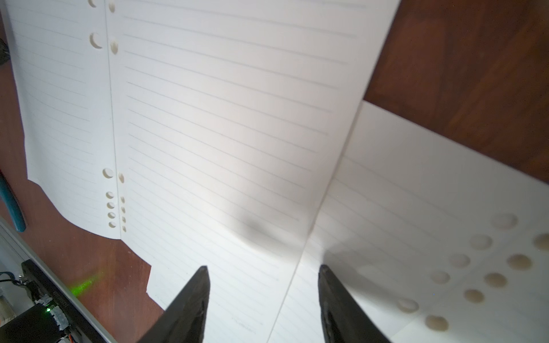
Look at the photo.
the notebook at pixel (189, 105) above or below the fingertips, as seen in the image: above
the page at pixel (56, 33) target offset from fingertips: left: 14 cm; up: 11 cm; forward: 8 cm
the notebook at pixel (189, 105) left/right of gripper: left
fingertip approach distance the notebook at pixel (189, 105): 4 cm
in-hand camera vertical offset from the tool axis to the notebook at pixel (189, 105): up: 7 cm
